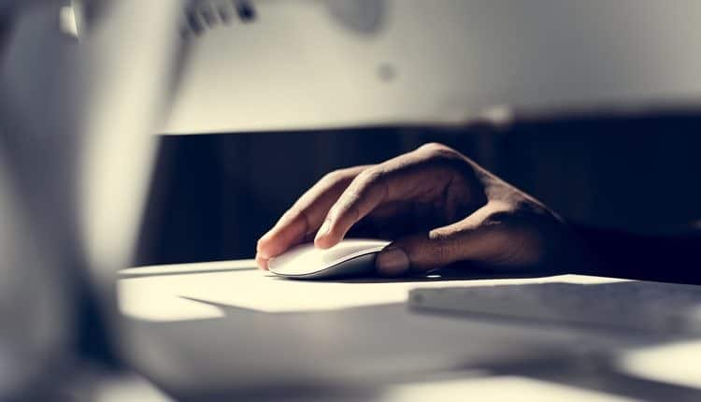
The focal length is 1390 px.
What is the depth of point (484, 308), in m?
0.744
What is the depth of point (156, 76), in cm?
57.3
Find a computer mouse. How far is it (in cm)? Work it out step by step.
Location: (329, 260)
Edges: (268, 267), (389, 243)
Size in the image = sqrt((389 - 268)^2 + (267 - 243)^2) = 123 px
Physical size: about 8.0 cm
Depth = focal length * physical size / size in the image = 1390 * 8.0 / 123 = 90.4 cm
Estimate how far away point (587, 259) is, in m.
0.992
